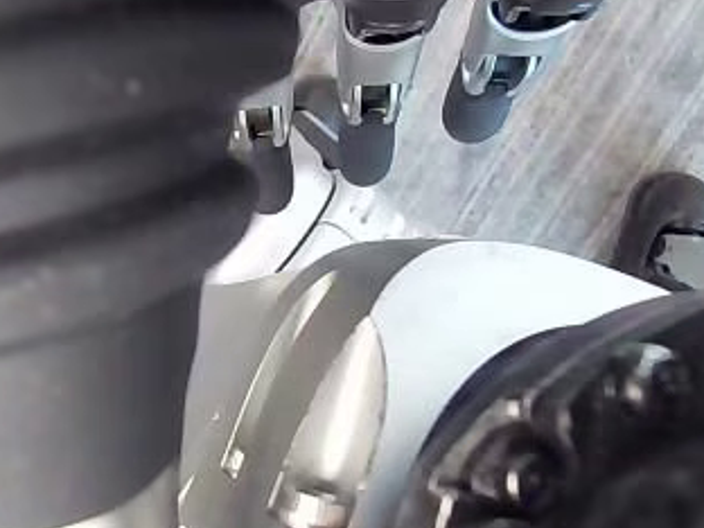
Operator: Distance of the spot at pixel (143, 400) from the lens?
A: 5.4 cm B: 8.9 cm
Robot: A
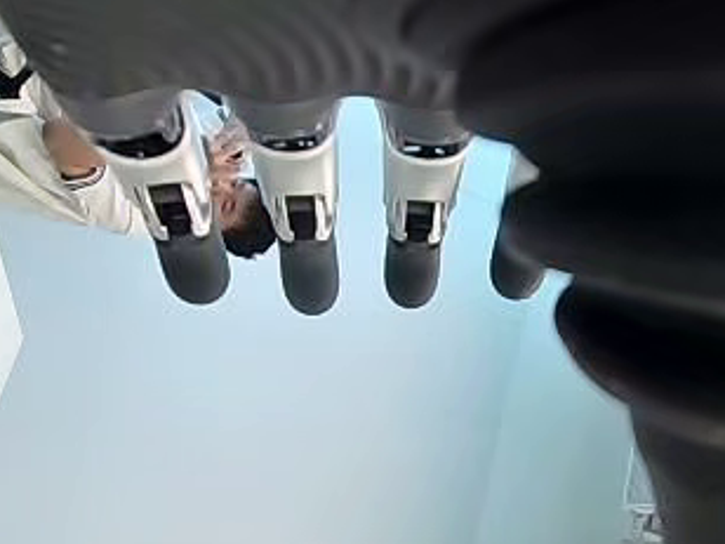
Operator: Distance of the spot at pixel (460, 60) from the lens?
A: 23.4 cm B: 6.8 cm C: 43.6 cm D: 12.6 cm
Robot: B
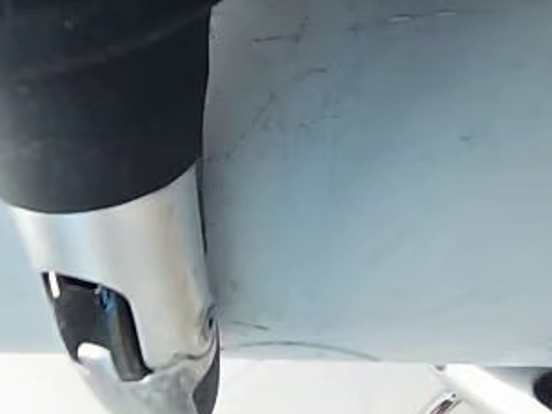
Operator: Distance of the spot at pixel (536, 393) from the lens?
A: 10.4 cm B: 6.6 cm
Robot: A
